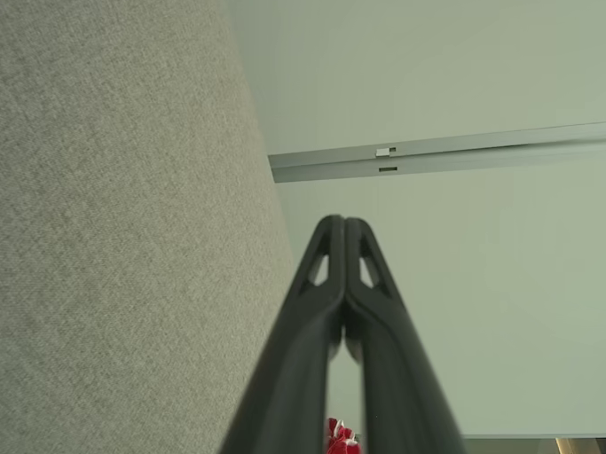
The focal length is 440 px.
> What's the distance from my viewpoint to the surface at column 493, row 174?
about 68.4 cm
> Quick one: depth of the surface at column 443, row 244?
about 77.8 cm
> If I drew a straight line from the surface at column 443, row 244 to the surface at column 493, row 174, how long would it be?
about 16.1 cm
